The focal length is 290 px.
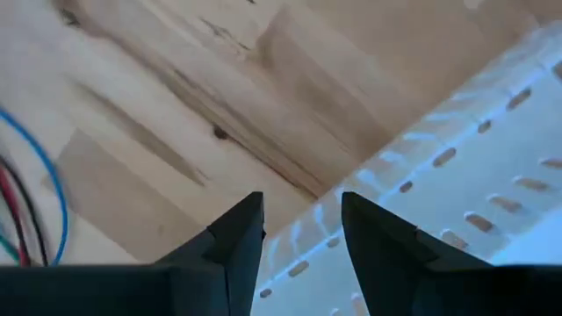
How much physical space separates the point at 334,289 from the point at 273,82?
11.4 cm

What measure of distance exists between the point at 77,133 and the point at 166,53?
0.068 meters

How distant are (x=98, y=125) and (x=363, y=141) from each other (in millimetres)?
142

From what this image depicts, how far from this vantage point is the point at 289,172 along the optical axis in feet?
0.480

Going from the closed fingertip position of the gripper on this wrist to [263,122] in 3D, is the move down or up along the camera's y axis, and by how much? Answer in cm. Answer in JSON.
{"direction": "up", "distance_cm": 3.7}

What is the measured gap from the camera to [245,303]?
0.071m

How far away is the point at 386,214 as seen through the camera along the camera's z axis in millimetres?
82

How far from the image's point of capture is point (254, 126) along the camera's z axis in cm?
14.6

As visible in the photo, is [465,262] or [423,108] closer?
[465,262]

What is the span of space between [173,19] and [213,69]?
0.033m

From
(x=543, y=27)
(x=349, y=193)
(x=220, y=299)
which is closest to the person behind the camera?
(x=220, y=299)

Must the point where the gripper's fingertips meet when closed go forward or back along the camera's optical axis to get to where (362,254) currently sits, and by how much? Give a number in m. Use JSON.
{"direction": "back", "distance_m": 0.021}

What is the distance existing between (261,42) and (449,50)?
88mm

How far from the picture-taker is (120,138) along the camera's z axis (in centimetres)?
15.4

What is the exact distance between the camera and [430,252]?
2.44 inches

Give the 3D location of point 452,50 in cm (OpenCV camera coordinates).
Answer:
(7.9, -5.0, 13.0)

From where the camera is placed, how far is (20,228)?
170 mm

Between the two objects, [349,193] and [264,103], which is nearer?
[349,193]

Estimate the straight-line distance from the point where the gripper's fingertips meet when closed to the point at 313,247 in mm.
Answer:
48

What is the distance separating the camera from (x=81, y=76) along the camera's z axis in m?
0.153

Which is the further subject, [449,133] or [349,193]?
[449,133]

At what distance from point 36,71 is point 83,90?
0.101ft

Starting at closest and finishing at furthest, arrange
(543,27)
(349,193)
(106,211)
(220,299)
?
(220,299)
(349,193)
(543,27)
(106,211)

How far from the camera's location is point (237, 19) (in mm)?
141

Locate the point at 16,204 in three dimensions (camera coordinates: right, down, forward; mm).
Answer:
(-158, 27, 167)

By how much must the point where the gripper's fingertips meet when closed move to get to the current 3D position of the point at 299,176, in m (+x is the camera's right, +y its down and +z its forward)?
(-0.002, -0.009, 0.037)

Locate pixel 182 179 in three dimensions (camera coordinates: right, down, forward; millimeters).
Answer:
(-53, 11, 152)
